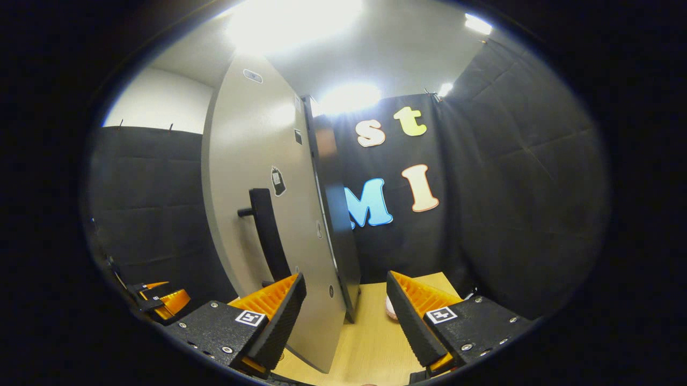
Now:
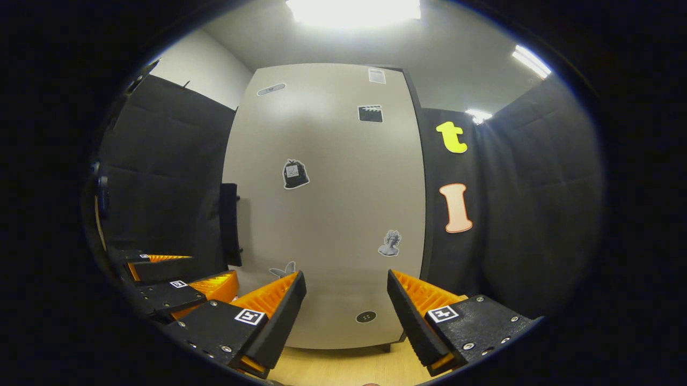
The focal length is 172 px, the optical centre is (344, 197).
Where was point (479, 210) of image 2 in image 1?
[444, 187]
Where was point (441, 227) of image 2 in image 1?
[408, 207]
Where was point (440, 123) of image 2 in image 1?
[397, 110]
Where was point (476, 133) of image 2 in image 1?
[436, 111]
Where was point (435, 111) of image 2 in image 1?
[392, 100]
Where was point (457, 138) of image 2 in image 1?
[415, 121]
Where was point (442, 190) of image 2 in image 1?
[404, 173]
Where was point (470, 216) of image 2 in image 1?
[436, 194]
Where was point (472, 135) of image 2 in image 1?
[432, 114]
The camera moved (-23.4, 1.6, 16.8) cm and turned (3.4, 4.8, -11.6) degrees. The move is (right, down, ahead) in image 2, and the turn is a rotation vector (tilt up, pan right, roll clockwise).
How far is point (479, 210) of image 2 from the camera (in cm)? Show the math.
In image 1: (444, 187)
Lens distortion: too large to triangulate
Depth by eye: about 70.3 cm
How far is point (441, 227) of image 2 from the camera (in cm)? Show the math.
In image 1: (408, 207)
Lens distortion: too large to triangulate
Depth by eye: about 71.7 cm
